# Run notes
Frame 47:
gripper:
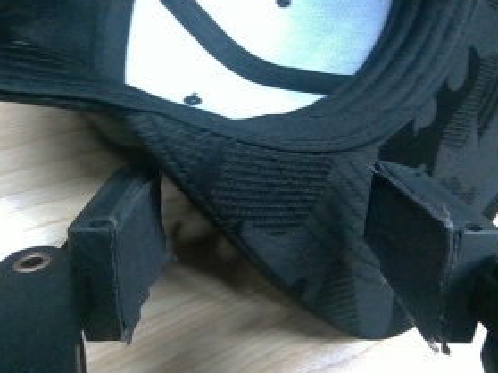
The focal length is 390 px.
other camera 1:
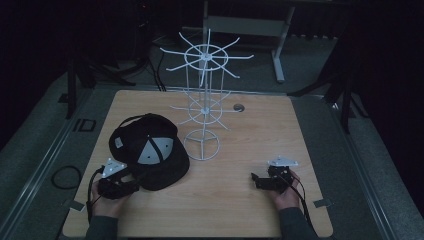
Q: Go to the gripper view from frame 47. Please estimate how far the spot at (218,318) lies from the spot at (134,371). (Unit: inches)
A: Around 1.2in.
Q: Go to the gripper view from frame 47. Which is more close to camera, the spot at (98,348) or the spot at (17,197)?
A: The spot at (98,348) is closest.
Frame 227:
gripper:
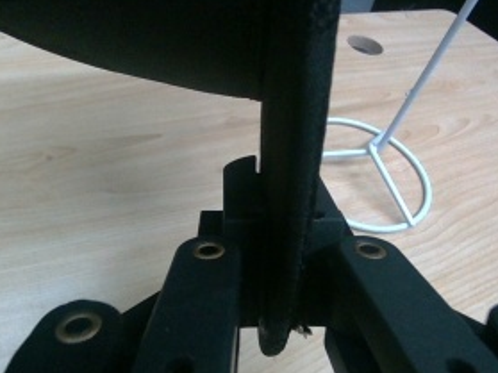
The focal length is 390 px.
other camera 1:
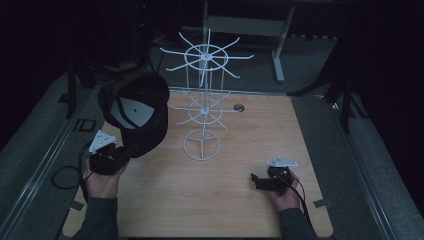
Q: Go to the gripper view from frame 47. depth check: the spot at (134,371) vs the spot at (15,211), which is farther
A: It's the spot at (15,211).
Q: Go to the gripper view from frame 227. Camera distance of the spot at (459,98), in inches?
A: The spot at (459,98) sits about 18.9in away.
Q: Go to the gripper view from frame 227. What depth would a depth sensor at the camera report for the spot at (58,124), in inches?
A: Somewhere near 12.9in.
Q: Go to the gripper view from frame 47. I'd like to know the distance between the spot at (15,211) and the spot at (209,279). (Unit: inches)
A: Roughly 3.0in.
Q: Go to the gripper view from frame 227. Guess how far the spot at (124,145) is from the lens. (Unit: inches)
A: I'd say 12.8in.
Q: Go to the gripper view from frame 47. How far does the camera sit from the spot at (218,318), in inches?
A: It's roughly 5.2in from the lens.
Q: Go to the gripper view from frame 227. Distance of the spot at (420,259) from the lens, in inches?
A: That's 12.1in.
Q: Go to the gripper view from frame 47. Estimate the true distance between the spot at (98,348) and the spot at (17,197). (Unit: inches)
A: roughly 2.6in
